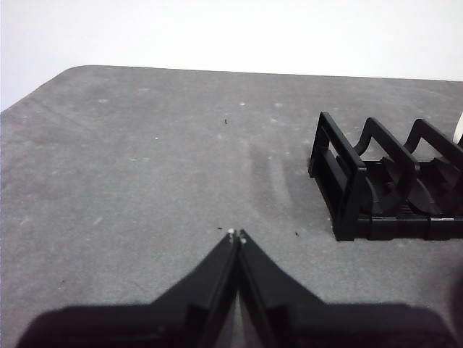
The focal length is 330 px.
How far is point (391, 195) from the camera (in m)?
0.305
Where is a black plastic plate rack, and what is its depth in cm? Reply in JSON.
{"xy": [396, 196], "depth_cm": 30.0}
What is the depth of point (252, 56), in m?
0.730
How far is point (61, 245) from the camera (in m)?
0.283
